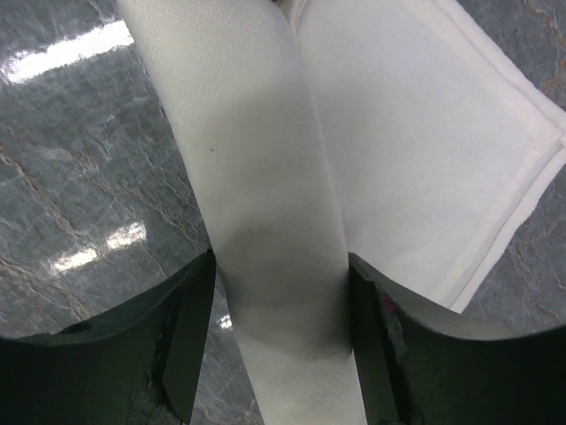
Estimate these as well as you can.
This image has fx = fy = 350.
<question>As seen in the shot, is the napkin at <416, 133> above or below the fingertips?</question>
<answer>In the shot, the napkin at <416, 133> is above the fingertips.</answer>
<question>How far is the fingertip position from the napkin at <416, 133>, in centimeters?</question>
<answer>Close to 8.5 centimeters.</answer>
